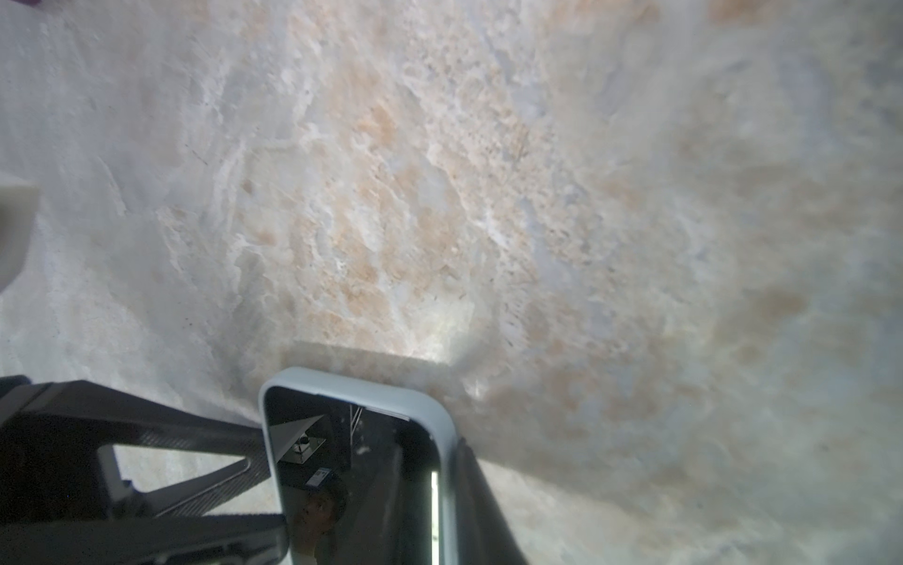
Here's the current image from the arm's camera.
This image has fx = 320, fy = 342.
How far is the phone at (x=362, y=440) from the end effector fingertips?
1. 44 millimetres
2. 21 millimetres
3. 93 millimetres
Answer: 2. 21 millimetres
